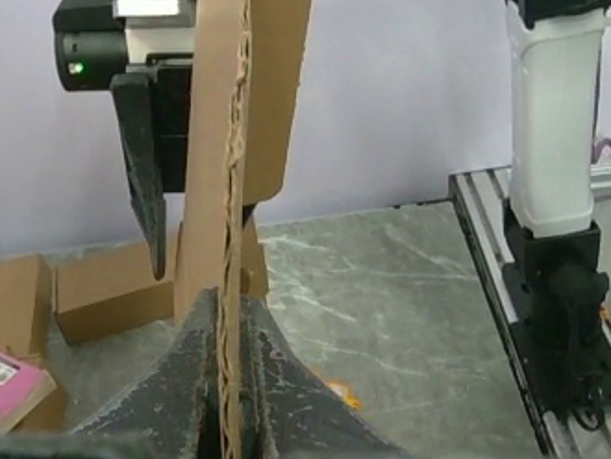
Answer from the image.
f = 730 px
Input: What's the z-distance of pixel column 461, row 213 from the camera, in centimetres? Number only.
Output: 91.8
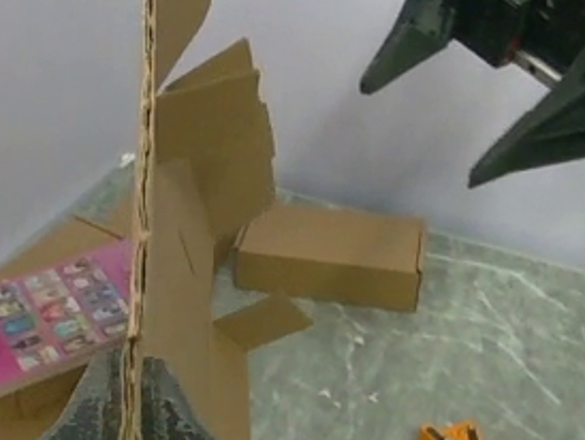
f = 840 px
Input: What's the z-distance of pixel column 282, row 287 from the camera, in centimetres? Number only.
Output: 85.6
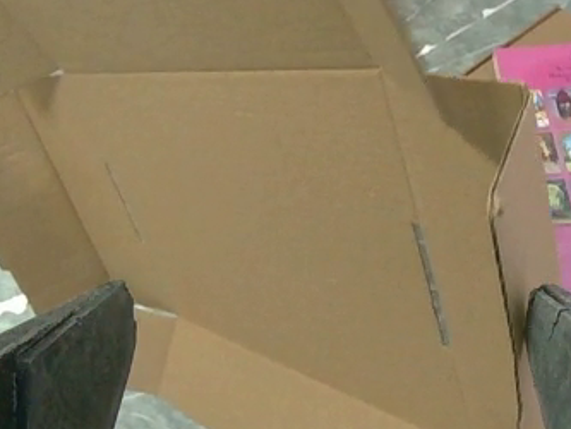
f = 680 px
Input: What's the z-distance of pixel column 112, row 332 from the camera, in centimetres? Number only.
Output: 14.1
